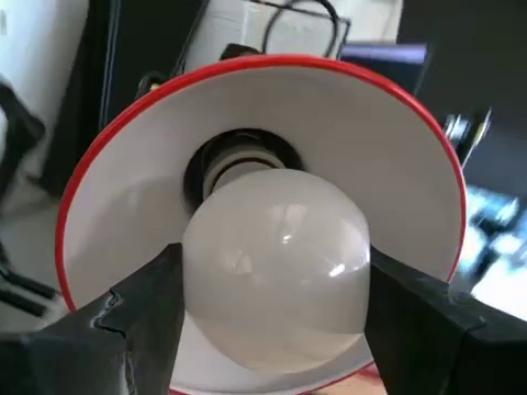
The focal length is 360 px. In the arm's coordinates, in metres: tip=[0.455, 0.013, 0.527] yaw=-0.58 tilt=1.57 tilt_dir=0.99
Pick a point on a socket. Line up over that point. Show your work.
Socket: pixel (235, 153)
Spot straight below the gripper: (272, 258)
Offset right in the picture: about -0.017 m
Offset up in the picture: about 0.033 m
Picture right, in the arm's axes = (cos(yaw), sin(yaw)) = (cos(-0.58), sin(-0.58)) = (0.836, -0.548)
Picture up, in the arm's axes = (-sin(yaw), cos(yaw)) = (0.548, 0.836)
Move = offset right * picture right + offset up * picture up = -0.017 * (0.836, -0.548) + 0.033 * (0.548, 0.836) = (0.004, 0.037) m
Goal = tip + move = (0.455, 0.013) + (0.004, 0.037) = (0.459, 0.050) m
Distance to move = sqrt(0.004^2 + 0.037^2) = 0.037 m
Lined up before moving (within 0.02 m)? 0.037 >= 0.02, so no
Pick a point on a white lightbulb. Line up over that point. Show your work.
White lightbulb: pixel (275, 275)
Spot straight below the gripper: (272, 258)
Offset right in the picture: about -0.002 m
Offset up in the picture: about -0.018 m
Picture right, in the arm's axes = (cos(yaw), sin(yaw)) = (cos(-0.58), sin(-0.58)) = (0.836, -0.548)
Picture up, in the arm's axes = (-sin(yaw), cos(yaw)) = (0.548, 0.836)
Move = offset right * picture right + offset up * picture up = -0.002 * (0.836, -0.548) + (-0.018) * (0.548, 0.836) = (-0.012, -0.014) m
Goal = tip + move = (0.455, 0.013) + (-0.012, -0.014) = (0.443, -0.001) m
Distance to move = sqrt((-0.012)^2 + (-0.014)^2) = 0.018 m
Lined up before moving (within 0.02 m)? 0.018 < 0.02, so yes
